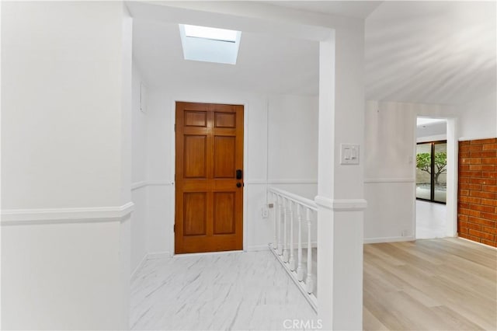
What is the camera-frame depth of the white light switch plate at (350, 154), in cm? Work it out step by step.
Edges: (349, 143), (349, 165)
Actual size across the view ≈ 13.3 cm
Size in pixels = 165 - 143 = 22 px
Focal length ≈ 230 px
Depth = focal length * actual size / size in pixels = 230 * 13.3 / 22 = 139.0 cm
